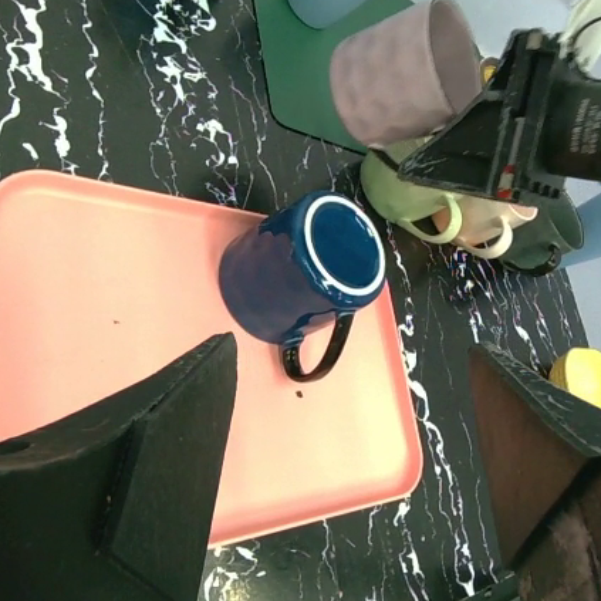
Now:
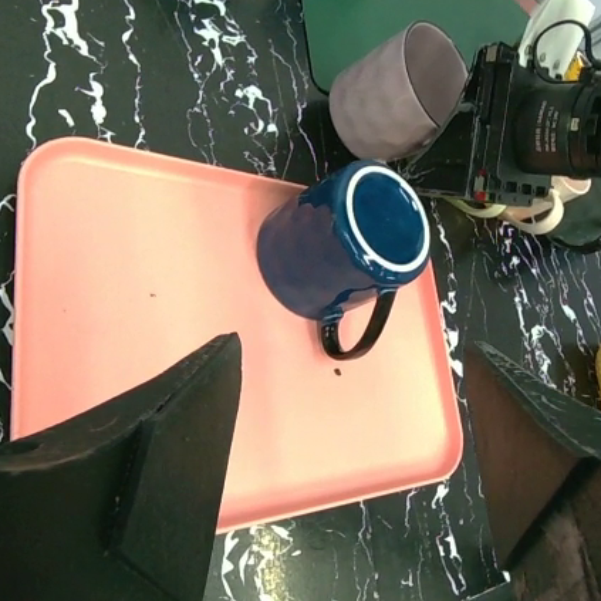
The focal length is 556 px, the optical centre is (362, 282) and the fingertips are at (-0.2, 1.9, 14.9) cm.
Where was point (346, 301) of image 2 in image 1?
[306, 324]
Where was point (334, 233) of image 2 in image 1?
[293, 260]
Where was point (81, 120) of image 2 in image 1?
[45, 153]
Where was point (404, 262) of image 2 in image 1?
[361, 286]
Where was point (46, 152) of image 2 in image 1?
[10, 185]
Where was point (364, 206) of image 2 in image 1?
[322, 234]
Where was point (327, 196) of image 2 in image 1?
[286, 225]
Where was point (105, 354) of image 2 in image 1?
[69, 380]
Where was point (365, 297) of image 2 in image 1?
[325, 321]
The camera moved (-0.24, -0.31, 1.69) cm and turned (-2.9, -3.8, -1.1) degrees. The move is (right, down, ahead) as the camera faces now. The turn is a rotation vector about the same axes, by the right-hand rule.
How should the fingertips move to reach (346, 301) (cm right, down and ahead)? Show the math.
In image 1: (306, 324)
Lens distortion: small
Corrected for the turn = (306, 324) rotated by (2.9, 3.8, 1.1) degrees = (343, 295)
Disparity in y = 295 - 301 = -6 px, too small to triangulate
Depth by eye ≈ 35.7 cm
Right of the camera = (x - centre x) · depth / focal length = (346 - 362) · 35.7 / 556 = -1.0 cm
Down from the camera = (y - centre y) · depth / focal length = (301 - 282) · 35.7 / 556 = 1.2 cm
From the fingertips = (right, down, depth) - fingertips = (-1.0, 1.2, 35.7) - (-0.2, 1.9, 14.9) = (-0.8, -0.7, 20.8) cm
If I closed now, would that point be between the fingertips? no
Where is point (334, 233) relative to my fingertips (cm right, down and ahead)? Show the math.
In image 1: (293, 260)
Lens distortion: small
Corrected for the turn = (293, 260) rotated by (2.9, 3.8, 1.1) degrees = (331, 231)
Disparity in x = 331 - 334 = -3 px, too small to triangulate
Depth by eye ≈ 31.8 cm
Right of the camera = (x - centre x) · depth / focal length = (334 - 362) · 31.8 / 556 = -1.6 cm
Down from the camera = (y - centre y) · depth / focal length = (233 - 282) · 31.8 / 556 = -2.8 cm
From the fingertips = (right, down, depth) - fingertips = (-1.6, -2.8, 31.8) - (-0.2, 1.9, 14.9) = (-1.4, -4.7, 16.9) cm
If I closed now, would that point be between the fingertips? no
